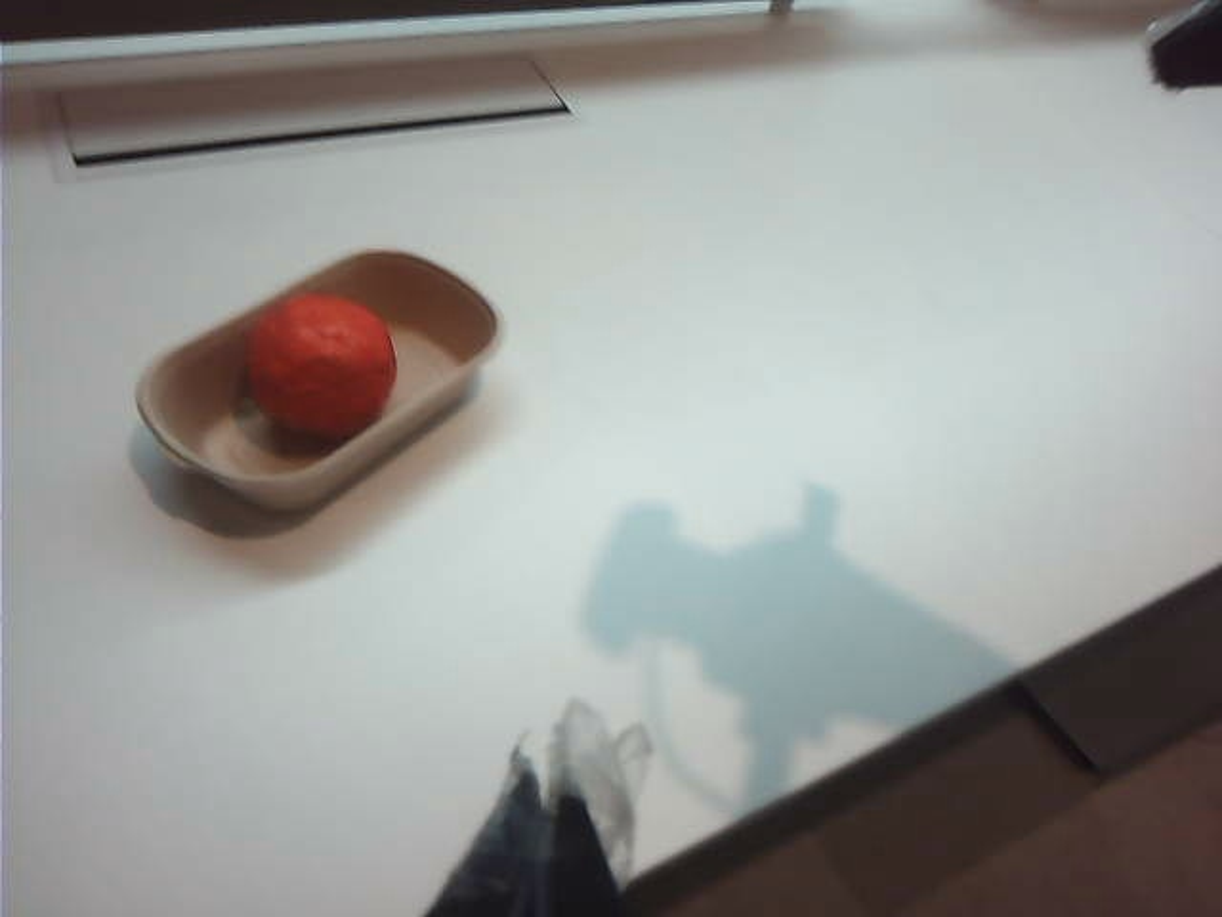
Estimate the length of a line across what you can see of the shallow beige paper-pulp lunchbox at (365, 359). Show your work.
Physical span ≈ 18.9 cm
Endpoints: (177, 461), (482, 297)
Span in pixels = √((482 − 177)² + (461 − 297)²) = 346 px
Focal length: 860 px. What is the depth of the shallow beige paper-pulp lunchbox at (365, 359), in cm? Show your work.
Distance from the camera = focal length × physical span ÷ span in pixels = 860 × 18.9 ÷ 346 = 47.0 cm
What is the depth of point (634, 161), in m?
0.720
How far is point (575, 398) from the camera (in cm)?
53.8
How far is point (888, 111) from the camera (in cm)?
85.2
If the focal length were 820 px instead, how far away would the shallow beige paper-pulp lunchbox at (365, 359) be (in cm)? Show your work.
Distance from the camera = focal length × physical span ÷ span in pixels = 820 × 18.9 ÷ 346 = 44.8 cm
